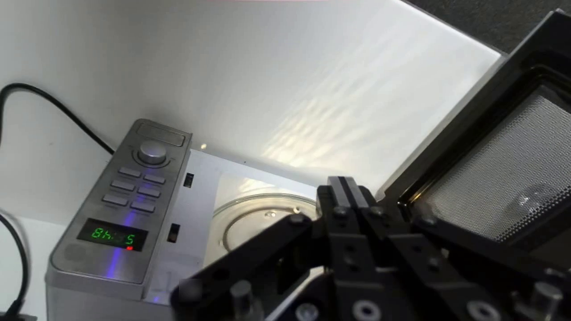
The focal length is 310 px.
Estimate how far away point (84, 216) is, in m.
0.285
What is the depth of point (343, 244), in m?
0.097
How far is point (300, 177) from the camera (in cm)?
52.4
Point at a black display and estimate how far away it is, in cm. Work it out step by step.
Pixel: (100, 232)
Endpoints: (109, 245), (114, 223)
Apparent size = √((114 - 109)² + (245 - 223)²) = 23 px
Real size ≈ 2.1 cm
Distance = focal length × real size / apparent size = 310 × 2.1 / 23 = 28.3 cm
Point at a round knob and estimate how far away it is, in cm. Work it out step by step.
Pixel: (151, 153)
Endpoints: (139, 149), (165, 156)
Apparent size = √((165 - 139)² + (156 - 149)²) = 27 px
Real size ≈ 3.1 cm
Distance = focal length × real size / apparent size = 310 × 3.1 / 27 = 35.6 cm
